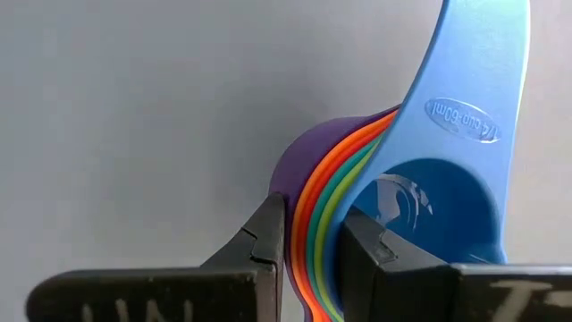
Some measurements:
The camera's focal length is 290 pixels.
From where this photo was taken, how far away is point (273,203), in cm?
about 9.5 cm
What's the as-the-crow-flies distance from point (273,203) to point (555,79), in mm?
about 201 mm
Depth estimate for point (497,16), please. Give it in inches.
about 3.3 in
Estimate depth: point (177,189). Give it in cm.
about 13.5 cm
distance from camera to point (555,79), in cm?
about 17.9 cm
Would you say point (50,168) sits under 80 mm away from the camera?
nope
